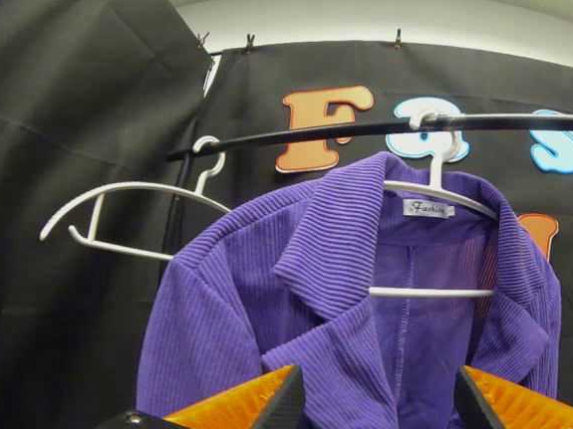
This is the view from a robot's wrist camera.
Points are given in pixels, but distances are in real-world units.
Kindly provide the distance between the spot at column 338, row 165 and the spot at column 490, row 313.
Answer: 64.1 cm
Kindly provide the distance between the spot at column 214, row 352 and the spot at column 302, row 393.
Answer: 6.3 cm
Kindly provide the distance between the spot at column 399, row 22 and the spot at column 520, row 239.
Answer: 191.4 cm
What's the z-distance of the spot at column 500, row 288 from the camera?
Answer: 22.1 cm
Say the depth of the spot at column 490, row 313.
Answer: 22.4 cm
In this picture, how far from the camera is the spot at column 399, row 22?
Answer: 151.6 cm
